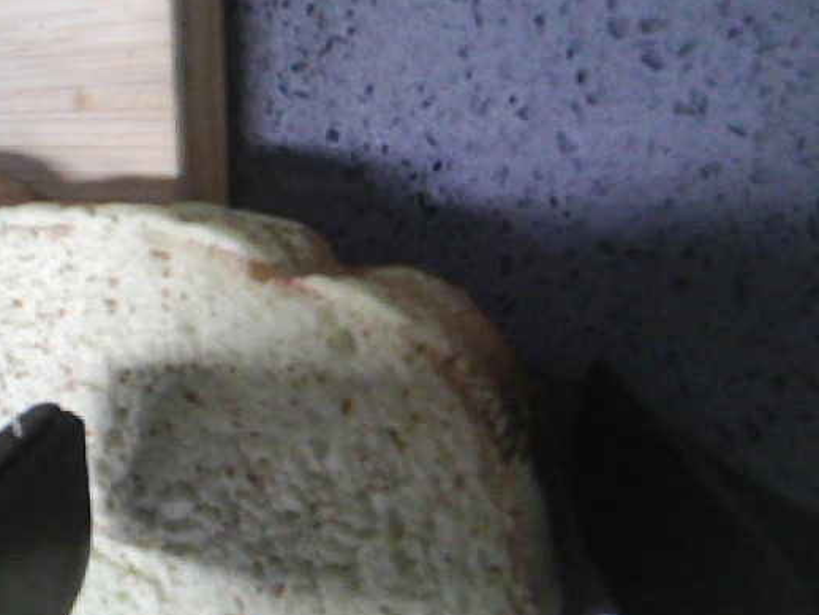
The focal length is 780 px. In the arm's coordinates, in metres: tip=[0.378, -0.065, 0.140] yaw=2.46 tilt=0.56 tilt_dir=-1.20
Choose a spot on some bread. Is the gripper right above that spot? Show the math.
Bread: at (310, 464)
Going straight down, the gripper lands at: (327, 454)
Gap right in the picture ≈ -0.002 m
Gap up in the picture ≈ 0.000 m
Picture right, in the arm's axes = (cos(yaw), sin(yaw)) = (cos(2.46), sin(2.46)) = (-0.777, 0.630)
Picture up, in the arm's axes = (-sin(yaw), cos(yaw)) = (-0.630, -0.777)
Move = gap right × picture right + gap up × picture up = -0.002 × (-0.777, 0.630) + 0.000 × (-0.630, -0.777) = (0.002, -0.001) m
New position = tip + move = (0.378, -0.065) + (0.002, -0.001) = (0.380, -0.066) m
Distance to move = √(0.002² + (-0.001)²) = 0.002 m
Lined up (within 0.02 m)? 0.002 < 0.02, so yes
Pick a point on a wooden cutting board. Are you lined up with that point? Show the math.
Wooden cutting board: at (26, 26)
Going straight down, the gripper lands at: (327, 454)
Gap right in the picture ≈ -0.071 m
Gap up in the picture ≈ 0.072 m
Picture right, in the arm's axes = (cos(yaw), sin(yaw)) = (cos(2.46), sin(2.46)) = (-0.777, 0.630)
Picture up, in the arm's axes = (-sin(yaw), cos(yaw)) = (-0.630, -0.777)
Move = gap right × picture right + gap up × picture up = -0.071 × (-0.777, 0.630) + 0.072 × (-0.630, -0.777) = (0.010, -0.101) m
New position = tip + move = (0.378, -0.065) + (0.010, -0.101) = (0.388, -0.166) m
Distance to move = √(0.010² + (-0.101)²) = 0.101 m
Lined up (within 0.02 m)? 0.101 ≥ 0.02, so no
